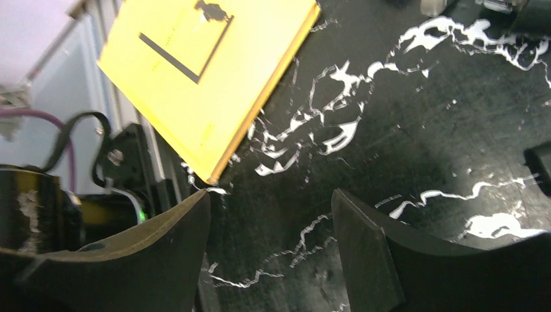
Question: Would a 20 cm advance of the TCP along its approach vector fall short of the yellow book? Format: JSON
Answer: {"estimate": false}

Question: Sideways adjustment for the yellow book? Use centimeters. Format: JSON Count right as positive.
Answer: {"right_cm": -6}

